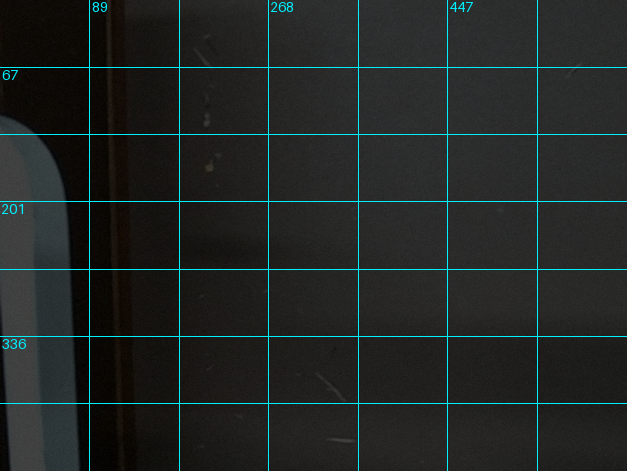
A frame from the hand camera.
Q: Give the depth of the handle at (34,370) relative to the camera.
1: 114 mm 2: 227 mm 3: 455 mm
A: 1
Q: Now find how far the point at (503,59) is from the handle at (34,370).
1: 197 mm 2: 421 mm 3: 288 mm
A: 1
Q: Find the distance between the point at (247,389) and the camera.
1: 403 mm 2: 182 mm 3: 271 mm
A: 3
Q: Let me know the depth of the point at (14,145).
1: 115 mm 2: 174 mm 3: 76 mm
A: 1
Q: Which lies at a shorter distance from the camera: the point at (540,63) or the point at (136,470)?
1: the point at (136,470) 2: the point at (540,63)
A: 2
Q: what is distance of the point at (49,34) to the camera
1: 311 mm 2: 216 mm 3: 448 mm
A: 2
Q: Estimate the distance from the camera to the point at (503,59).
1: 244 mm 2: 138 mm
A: 1
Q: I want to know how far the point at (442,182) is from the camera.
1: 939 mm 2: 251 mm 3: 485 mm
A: 2
